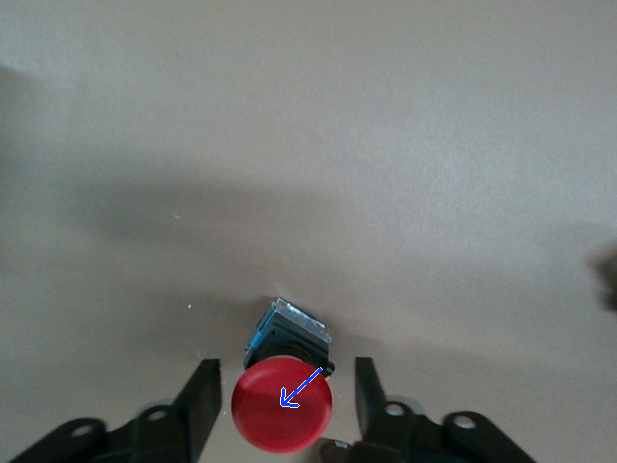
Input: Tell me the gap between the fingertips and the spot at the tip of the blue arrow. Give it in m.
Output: 0.027 metres.
